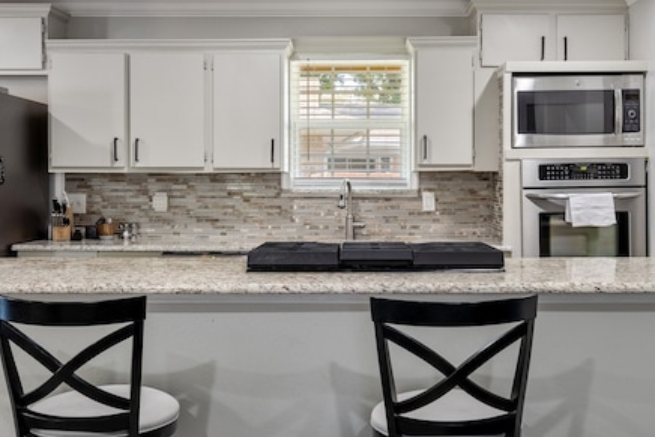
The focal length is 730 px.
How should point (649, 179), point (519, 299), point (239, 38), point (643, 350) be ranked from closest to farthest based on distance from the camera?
point (519, 299) → point (643, 350) → point (649, 179) → point (239, 38)

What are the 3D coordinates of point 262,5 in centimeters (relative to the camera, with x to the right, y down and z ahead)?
(-41, -135, 460)

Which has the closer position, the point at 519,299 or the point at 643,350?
the point at 519,299

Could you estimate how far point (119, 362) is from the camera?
7.92 ft

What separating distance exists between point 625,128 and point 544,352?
6.84 feet

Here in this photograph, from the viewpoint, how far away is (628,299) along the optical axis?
2.28 metres

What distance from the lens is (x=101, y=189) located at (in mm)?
4901

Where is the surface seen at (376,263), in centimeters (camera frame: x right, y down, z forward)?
(16, 15, 240)

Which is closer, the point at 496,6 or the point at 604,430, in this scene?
the point at 604,430

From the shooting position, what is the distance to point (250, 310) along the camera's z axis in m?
2.37

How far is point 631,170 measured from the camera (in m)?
3.89

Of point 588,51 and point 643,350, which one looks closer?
point 643,350

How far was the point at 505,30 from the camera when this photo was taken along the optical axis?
14.1 feet

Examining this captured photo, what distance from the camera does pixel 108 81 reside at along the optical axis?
14.8 feet

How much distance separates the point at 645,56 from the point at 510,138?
36.3 inches

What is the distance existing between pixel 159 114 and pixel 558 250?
2489 millimetres

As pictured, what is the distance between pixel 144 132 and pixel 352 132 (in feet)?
4.27

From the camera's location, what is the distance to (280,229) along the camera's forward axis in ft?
15.8

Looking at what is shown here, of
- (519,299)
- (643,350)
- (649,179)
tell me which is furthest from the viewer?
(649,179)

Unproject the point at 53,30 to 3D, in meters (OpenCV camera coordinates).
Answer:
(-1.71, -1.18, 4.68)

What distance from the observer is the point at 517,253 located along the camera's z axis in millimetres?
3951

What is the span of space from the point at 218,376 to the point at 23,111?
8.74ft

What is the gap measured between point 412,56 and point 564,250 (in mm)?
1547
